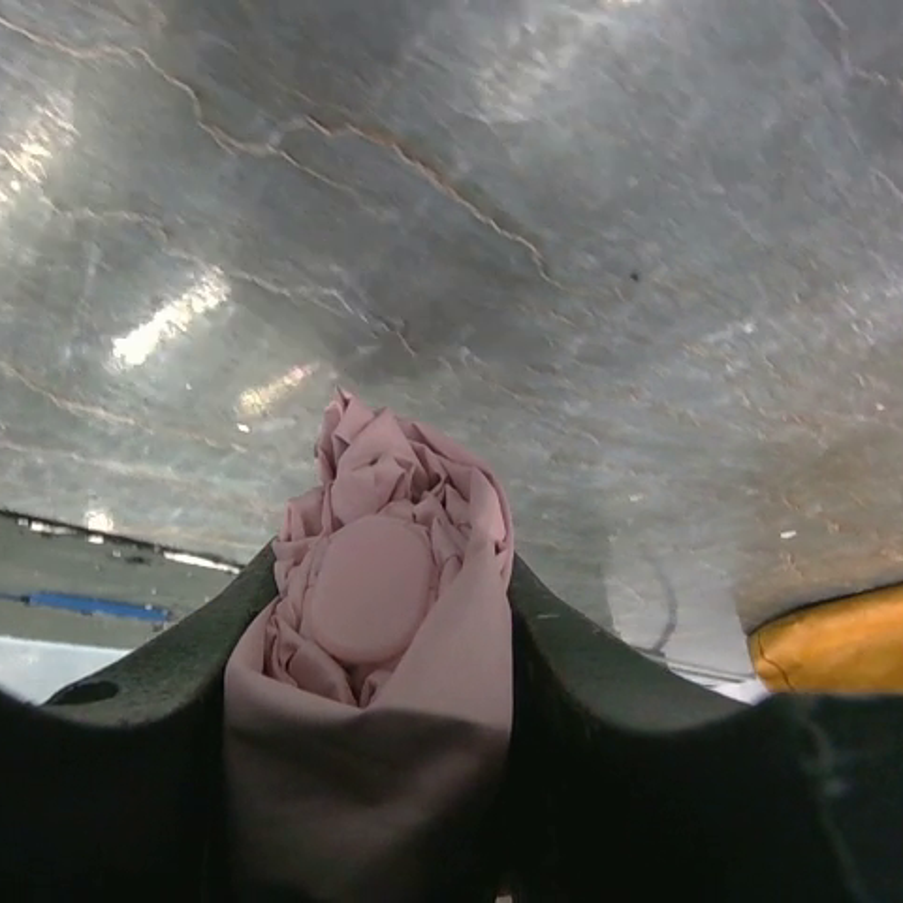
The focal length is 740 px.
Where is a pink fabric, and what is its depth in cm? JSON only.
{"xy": [371, 678], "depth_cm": 9.4}
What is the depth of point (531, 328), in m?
0.15
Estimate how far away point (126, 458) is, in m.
0.18
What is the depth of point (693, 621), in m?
0.44
